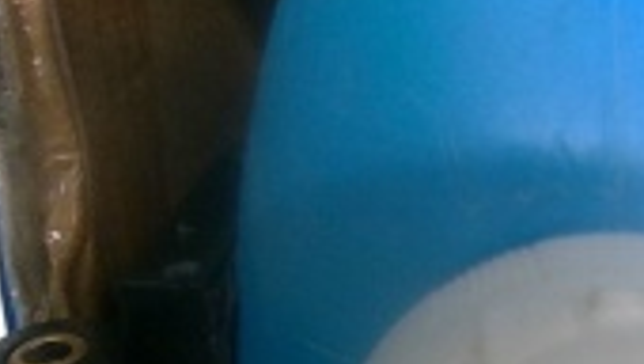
Query: Give an estimate of the distance between the spot at (x=479, y=161) and the spot at (x=20, y=157). In millimeters, please. A rough figure will do.
Result: Estimated: 37 mm.
Query: Find the distance between the spot at (x=623, y=85) and the camera. In millimeters, please. A rough figure will do.
Result: Close to 63 mm.
Query: Using depth, how far is the spot at (x=96, y=255) from the spot at (x=373, y=248), in millimeters? A rough figure will do.
Result: Roughly 22 mm in a straight line.
